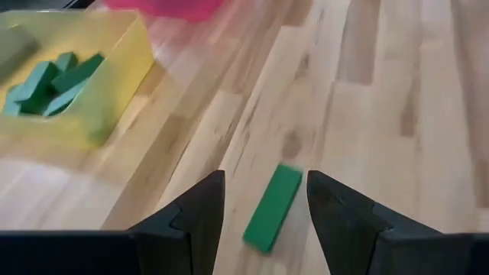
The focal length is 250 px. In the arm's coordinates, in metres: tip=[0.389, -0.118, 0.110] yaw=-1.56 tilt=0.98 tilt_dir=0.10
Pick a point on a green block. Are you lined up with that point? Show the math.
Green block: at (260, 235)
Going straight down, the gripper lands at: (278, 246)
Gap right in the picture: about -0.013 m
Gap up in the picture: about 0.006 m
Picture right, in the arm's axes = (cos(yaw), sin(yaw)) = (cos(-1.56), sin(-1.56)) = (0.011, -1.000)
Picture up, in the arm's axes = (-sin(yaw), cos(yaw)) = (1.000, 0.011)
Move = gap right * picture right + gap up * picture up = -0.013 * (0.011, -1.000) + 0.006 * (1.000, 0.011) = (0.006, 0.013) m
Target = tip + move = (0.389, -0.118) + (0.006, 0.013) = (0.395, -0.105) m
Distance to move = sqrt(0.006^2 + 0.013^2) = 0.014 m
Lined up (within 0.02 m)? 0.014 < 0.02, so yes
